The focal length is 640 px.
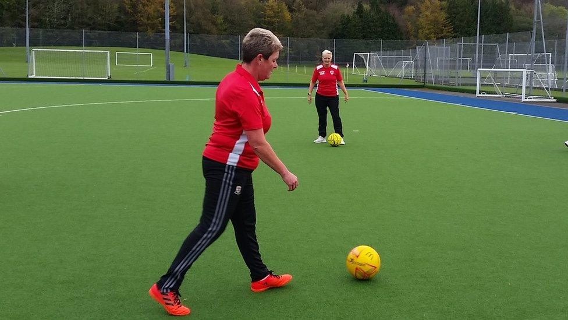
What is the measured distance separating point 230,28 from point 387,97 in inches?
2169

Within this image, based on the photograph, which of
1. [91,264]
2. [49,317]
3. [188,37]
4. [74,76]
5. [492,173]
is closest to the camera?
[49,317]

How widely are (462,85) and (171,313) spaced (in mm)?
33580

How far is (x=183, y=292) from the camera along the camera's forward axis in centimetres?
467

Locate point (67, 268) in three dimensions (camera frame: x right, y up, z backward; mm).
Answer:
(-1749, -874, -5129)

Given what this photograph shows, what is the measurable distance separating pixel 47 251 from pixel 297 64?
47.5 meters

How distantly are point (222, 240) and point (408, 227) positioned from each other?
6.23ft

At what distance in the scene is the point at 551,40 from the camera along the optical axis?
27.2m

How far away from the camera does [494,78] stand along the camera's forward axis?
3241 cm

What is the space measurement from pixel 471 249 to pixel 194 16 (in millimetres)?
74289

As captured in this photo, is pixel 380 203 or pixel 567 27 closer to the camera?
pixel 380 203

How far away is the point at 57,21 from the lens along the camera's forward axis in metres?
73.4

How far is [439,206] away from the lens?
24.3ft

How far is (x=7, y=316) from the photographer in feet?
13.8

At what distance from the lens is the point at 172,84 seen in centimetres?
3659

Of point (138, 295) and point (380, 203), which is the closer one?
point (138, 295)

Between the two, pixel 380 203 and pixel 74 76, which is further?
pixel 74 76

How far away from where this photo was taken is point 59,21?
73562mm

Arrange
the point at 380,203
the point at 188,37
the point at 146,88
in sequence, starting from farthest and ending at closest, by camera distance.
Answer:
the point at 188,37 → the point at 146,88 → the point at 380,203

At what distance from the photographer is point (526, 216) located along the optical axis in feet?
22.7

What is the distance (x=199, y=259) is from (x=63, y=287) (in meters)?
1.17

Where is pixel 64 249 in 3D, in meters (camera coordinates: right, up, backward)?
(-1.94, -0.79, -5.62)

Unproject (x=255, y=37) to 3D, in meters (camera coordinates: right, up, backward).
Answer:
(-0.18, 0.78, -4.06)
